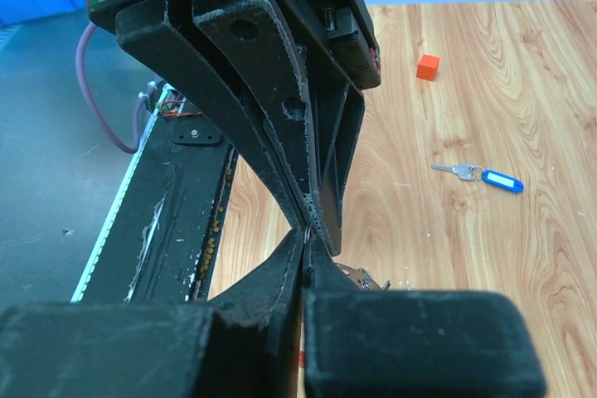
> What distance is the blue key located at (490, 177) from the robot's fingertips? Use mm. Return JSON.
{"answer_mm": 348}
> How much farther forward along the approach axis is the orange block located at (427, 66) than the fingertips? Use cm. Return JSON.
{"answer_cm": 39.1}
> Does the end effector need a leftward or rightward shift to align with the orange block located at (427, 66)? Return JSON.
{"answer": "right"}
